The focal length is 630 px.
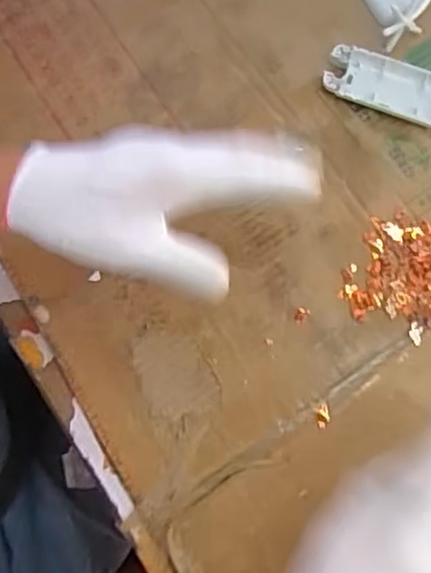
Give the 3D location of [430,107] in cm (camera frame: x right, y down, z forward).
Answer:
(16.6, -13.8, 45.9)

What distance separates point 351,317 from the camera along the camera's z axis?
44.2cm

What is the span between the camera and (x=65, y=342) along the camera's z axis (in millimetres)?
439

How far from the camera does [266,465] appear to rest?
1.402ft

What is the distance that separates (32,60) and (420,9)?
31.2 cm

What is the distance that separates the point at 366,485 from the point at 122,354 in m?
0.179

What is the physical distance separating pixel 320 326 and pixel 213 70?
0.211 m

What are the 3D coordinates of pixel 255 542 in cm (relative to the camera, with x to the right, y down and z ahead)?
(2.5, 14.9, 42.1)

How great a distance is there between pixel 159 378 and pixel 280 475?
0.097 meters

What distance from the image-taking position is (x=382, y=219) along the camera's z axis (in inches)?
17.77

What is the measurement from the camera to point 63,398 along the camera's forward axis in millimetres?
440

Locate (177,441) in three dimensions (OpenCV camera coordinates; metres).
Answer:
(-0.023, 0.094, 0.432)

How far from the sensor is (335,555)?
334 millimetres

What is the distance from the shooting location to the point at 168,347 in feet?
1.450

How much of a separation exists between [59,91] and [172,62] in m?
0.091

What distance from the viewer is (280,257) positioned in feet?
1.474

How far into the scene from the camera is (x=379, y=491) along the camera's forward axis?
333mm
